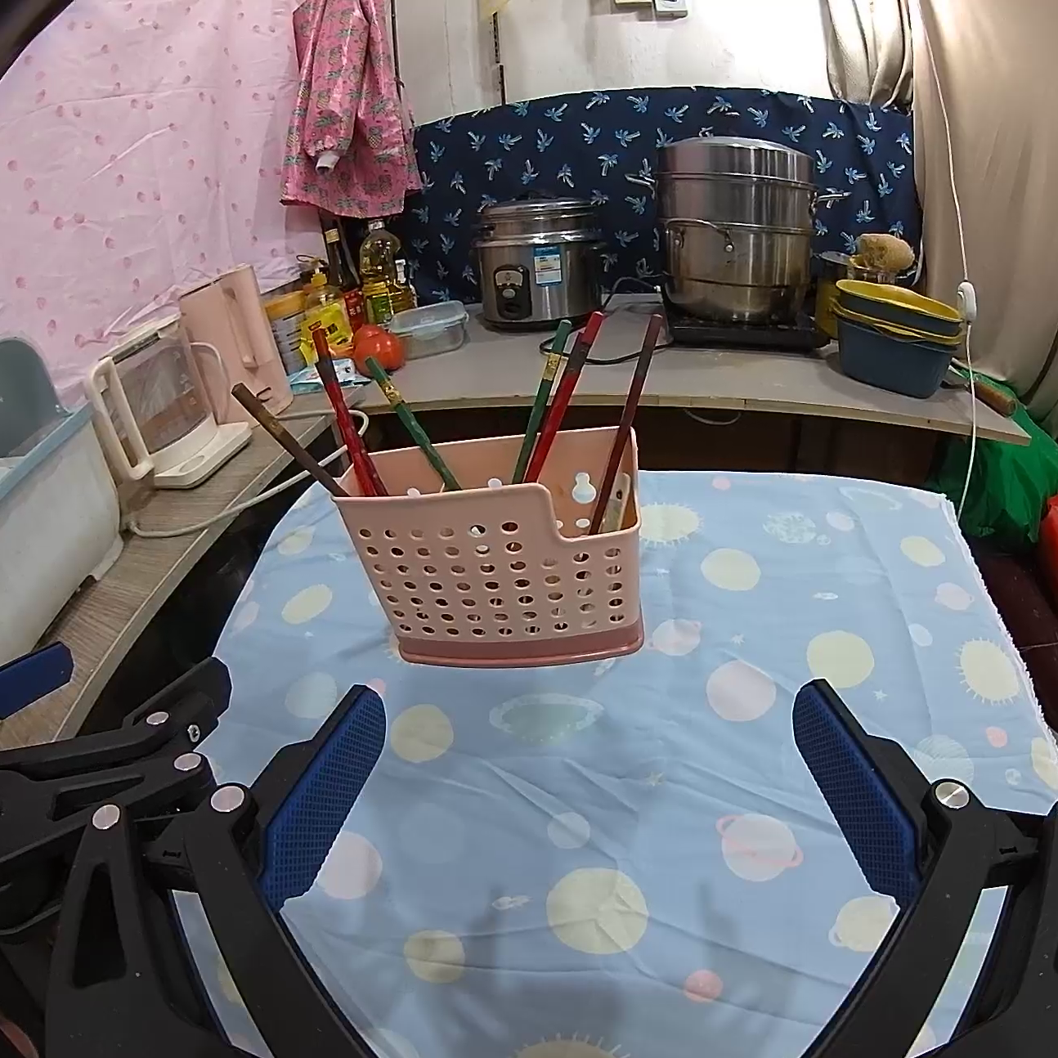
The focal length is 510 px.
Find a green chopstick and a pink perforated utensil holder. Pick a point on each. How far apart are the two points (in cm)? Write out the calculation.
Green chopstick: pixel (567, 329), depth: about 28.3 cm
Pink perforated utensil holder: pixel (489, 573), depth: about 30.2 cm
Gap across the image: about 15.3 cm
Depth gap = 30.2 - 28.3 = 1.9 cm
Total distance = sqrt(gap across the image^2 + depth gap^2) = sqrt(15.3^2 + 1.9^2) = 15.4 cm
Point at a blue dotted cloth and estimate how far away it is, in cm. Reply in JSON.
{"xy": [602, 861], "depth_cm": 23.9}
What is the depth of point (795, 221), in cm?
63.9
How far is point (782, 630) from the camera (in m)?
0.35
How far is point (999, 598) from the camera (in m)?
0.70
